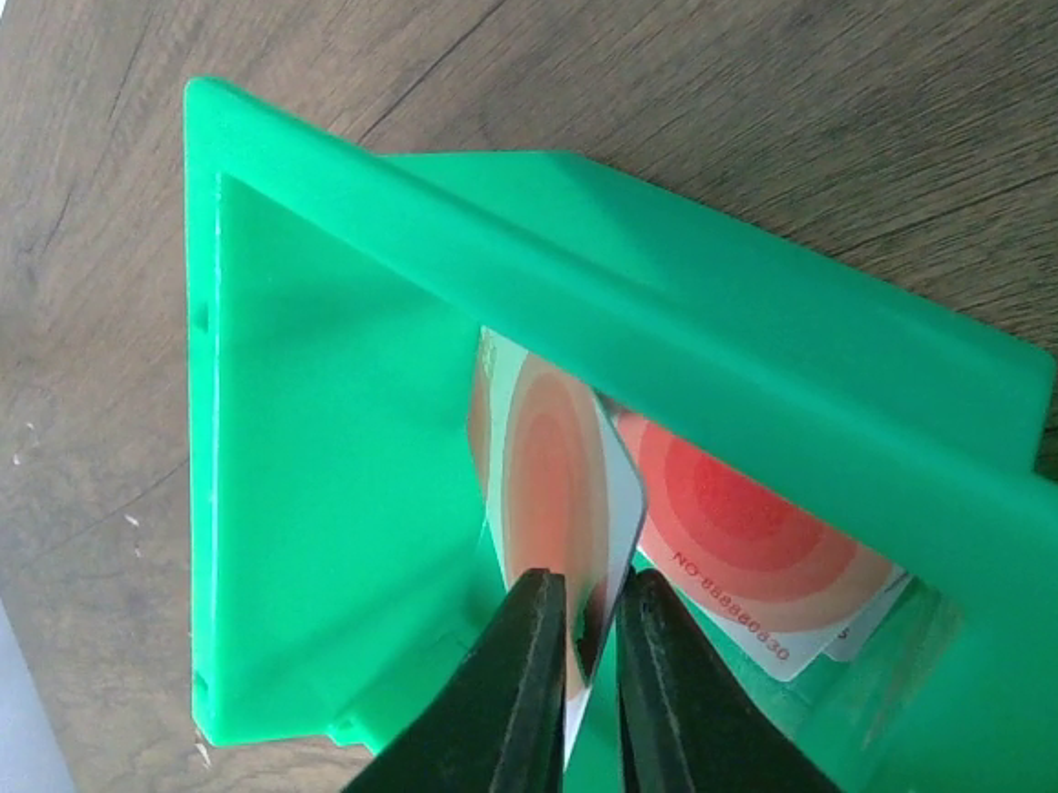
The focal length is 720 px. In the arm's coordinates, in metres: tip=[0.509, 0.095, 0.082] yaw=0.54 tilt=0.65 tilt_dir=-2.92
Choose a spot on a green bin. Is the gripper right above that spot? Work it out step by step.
Green bin: pixel (311, 465)
Where the gripper would land: (729, 500)
Error right in the image ≈ -0.068 m
Error up in the image ≈ 0.003 m
Image right, in the arm's axes = (cos(yaw), sin(yaw)) = (cos(0.54), sin(0.54)) = (0.858, 0.514)
Image up, in the arm's axes = (-sin(yaw), cos(yaw)) = (-0.514, 0.858)
Move = error right × image right + error up × image up = -0.068 × (0.858, 0.514) + 0.003 × (-0.514, 0.858) = (-0.060, -0.032) m
Target = tip + move = (0.509, 0.095) + (-0.060, -0.032) = (0.449, 0.063) m
Distance to move = √((-0.060)² + (-0.032)²) = 0.068 m
Lined up (within 0.02 m)? 0.068 ≥ 0.02, so no
